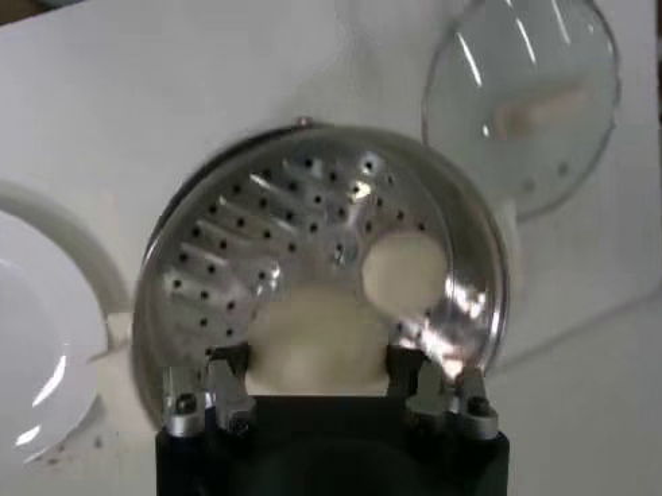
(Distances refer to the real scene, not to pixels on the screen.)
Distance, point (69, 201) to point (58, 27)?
approx. 168 millimeters

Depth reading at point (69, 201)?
approx. 446 millimeters

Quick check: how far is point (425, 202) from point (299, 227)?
approx. 117 millimeters

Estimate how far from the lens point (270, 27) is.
approx. 475 millimeters

